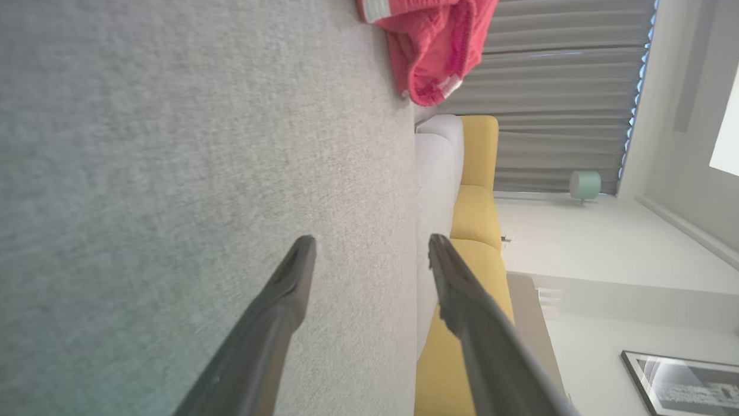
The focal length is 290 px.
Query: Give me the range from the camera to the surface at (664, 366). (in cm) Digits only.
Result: 142.3
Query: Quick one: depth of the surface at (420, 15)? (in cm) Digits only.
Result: 20.6
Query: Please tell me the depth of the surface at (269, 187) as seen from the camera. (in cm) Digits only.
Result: 11.9
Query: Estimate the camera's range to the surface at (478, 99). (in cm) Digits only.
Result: 340.5
